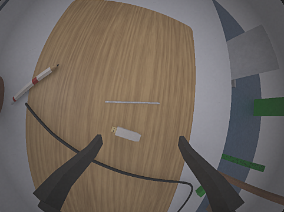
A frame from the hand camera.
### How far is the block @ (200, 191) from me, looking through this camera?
0.181 m.

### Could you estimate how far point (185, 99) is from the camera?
0.185 m.

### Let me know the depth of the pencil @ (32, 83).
0.106 m.

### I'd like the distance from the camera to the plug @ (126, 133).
0.147 m.

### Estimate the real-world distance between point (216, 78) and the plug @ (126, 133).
0.240 m.

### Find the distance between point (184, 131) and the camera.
0.182 m.

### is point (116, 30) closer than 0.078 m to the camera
Nope.

